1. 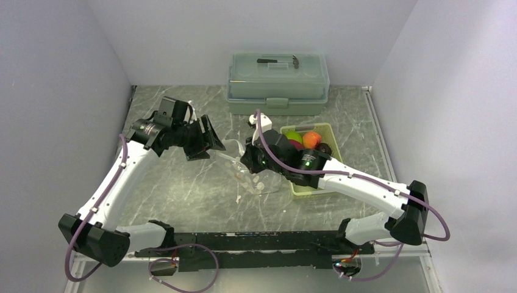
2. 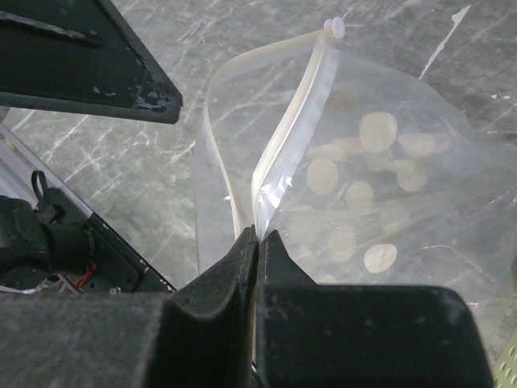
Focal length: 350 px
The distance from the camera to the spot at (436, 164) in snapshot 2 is 324 mm.
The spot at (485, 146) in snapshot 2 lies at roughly 316 mm from the camera.
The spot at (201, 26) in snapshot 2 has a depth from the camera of 453 mm.
